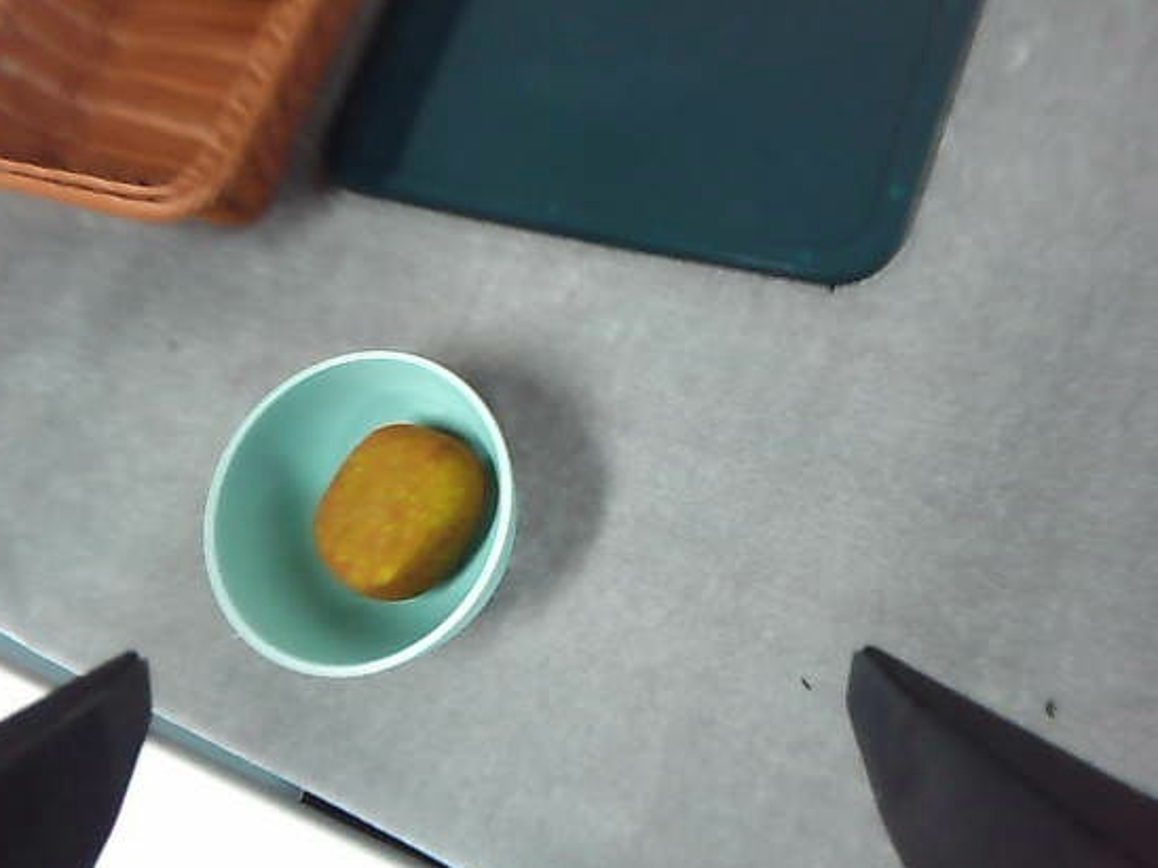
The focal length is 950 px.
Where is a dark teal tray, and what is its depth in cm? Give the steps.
Pixel: (704, 104)
Opposite edges: (383, 23), (938, 122)
Apparent span = sqrt((938 - 383)**2 + (122 - 23)**2) = 564 px
True span ~ 26.3 cm
Depth = focal length * true span / apparent span = 950 * 26.3 / 564 = 44.3 cm
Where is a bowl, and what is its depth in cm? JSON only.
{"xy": [282, 600], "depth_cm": 36.3}
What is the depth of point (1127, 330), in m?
0.33
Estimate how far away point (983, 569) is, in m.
0.32
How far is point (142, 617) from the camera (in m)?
0.42
